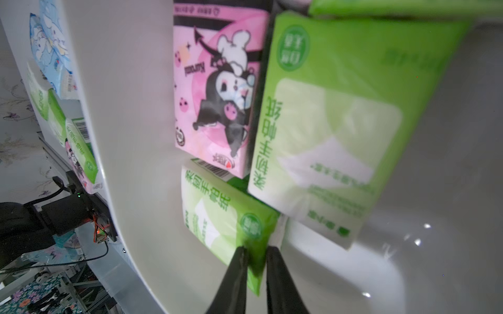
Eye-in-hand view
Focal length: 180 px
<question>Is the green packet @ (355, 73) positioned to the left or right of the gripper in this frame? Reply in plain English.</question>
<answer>Aligning the TCP with the green packet @ (355, 73) requires a shift to the right.</answer>
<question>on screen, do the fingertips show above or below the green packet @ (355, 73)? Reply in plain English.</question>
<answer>In the image, the fingertips are below the green packet @ (355, 73).</answer>
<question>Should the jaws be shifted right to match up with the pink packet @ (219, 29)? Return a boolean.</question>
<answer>False</answer>
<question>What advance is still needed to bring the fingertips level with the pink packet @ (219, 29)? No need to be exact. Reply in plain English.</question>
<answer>Moving straight along its axis, the tool tip reaches the level of the pink packet @ (219, 29) after 2cm.</answer>
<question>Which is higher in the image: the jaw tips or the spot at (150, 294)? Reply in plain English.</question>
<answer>In the image, the jaw tips appear higher than the spot at (150, 294).</answer>
